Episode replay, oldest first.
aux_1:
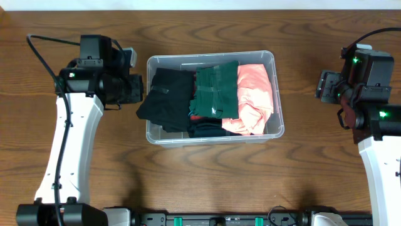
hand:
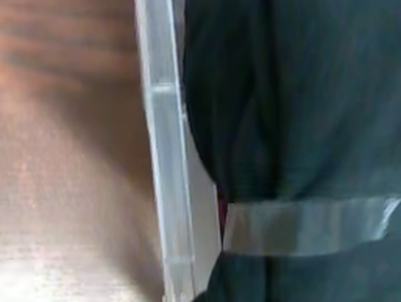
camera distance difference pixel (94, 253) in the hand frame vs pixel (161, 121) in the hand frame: 122mm
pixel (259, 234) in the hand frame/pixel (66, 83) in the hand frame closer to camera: Pixel (259, 234) in the hand frame
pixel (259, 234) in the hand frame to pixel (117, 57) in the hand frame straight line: 175mm
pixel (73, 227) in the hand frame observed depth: 271mm
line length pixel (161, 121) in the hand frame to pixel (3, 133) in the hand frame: 144mm
